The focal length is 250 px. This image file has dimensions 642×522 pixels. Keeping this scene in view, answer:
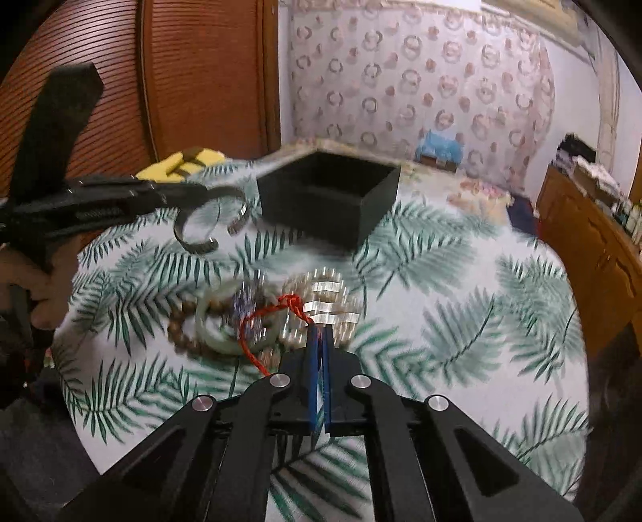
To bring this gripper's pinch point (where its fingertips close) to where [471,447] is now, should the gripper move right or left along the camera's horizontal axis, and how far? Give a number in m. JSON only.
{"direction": "right", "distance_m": 0.043}

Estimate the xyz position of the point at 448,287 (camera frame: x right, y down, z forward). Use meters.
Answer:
(0.121, 0.015, 0.211)

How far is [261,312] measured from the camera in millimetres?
165

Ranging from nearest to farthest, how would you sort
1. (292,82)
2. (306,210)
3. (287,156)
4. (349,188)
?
(306,210) → (349,188) → (287,156) → (292,82)

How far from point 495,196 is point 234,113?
1.423m

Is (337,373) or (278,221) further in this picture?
(278,221)

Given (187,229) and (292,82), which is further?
(292,82)

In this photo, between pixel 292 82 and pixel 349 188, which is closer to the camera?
pixel 349 188

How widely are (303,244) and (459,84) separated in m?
2.053

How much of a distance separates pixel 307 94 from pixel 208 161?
1714 mm

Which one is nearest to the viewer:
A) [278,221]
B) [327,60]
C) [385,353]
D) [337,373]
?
[337,373]

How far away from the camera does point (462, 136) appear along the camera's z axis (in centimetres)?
153.6

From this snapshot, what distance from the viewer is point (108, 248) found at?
26.8 cm

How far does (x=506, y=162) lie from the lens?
142.8cm

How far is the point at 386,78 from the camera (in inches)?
58.71

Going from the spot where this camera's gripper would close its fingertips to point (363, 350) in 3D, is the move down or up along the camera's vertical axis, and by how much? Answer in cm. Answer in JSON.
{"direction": "down", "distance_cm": 2.1}

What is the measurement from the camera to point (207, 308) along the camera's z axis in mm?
181

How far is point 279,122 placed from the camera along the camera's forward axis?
2.007 meters

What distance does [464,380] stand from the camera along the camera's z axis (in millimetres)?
145

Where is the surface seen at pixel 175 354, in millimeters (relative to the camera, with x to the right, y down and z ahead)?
(-114, 66, 163)

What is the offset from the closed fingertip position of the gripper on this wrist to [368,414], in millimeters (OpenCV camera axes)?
(14, 9, -62)

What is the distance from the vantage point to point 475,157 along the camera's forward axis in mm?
1570

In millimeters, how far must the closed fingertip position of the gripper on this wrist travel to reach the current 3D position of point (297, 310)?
28

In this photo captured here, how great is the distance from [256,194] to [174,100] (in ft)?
2.682

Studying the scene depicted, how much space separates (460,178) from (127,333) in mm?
1491

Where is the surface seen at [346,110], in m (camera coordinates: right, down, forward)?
(0.232, -1.404, 1.823)

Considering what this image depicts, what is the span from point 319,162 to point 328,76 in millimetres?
2019
